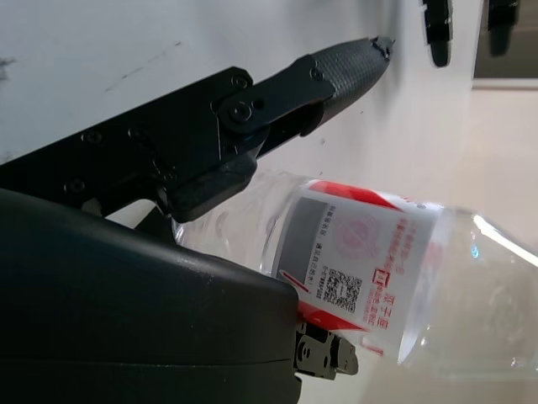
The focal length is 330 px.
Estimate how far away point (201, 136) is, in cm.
7.4
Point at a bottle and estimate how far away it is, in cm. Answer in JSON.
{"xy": [423, 284], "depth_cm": 11.6}
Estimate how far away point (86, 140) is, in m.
0.07
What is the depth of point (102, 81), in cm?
11.7
